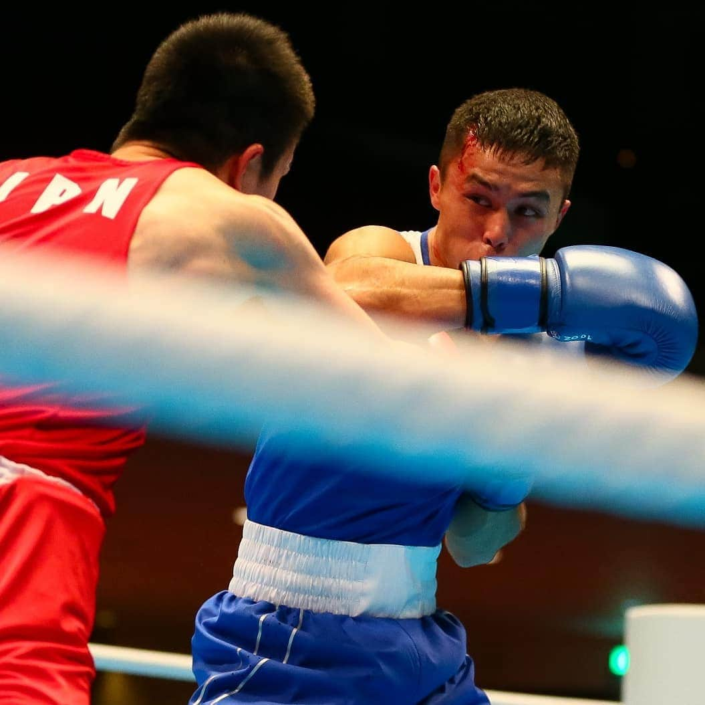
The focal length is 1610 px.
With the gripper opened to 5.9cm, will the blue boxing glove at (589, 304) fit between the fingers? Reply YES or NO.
NO.
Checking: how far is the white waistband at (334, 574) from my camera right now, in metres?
2.130m.
